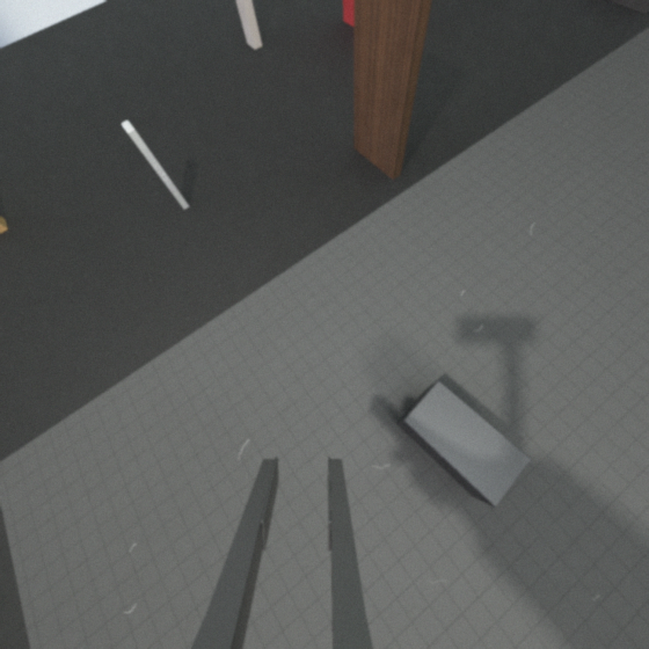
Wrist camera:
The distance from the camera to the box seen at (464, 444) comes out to 0.21 metres.
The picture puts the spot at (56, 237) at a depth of 1.65 metres.
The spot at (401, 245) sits 0.33 metres from the camera.
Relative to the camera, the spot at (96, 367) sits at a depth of 1.31 metres.
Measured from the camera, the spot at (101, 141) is 1.93 metres away.
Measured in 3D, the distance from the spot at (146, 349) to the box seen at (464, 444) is 1.45 metres.
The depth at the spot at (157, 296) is 1.43 metres.
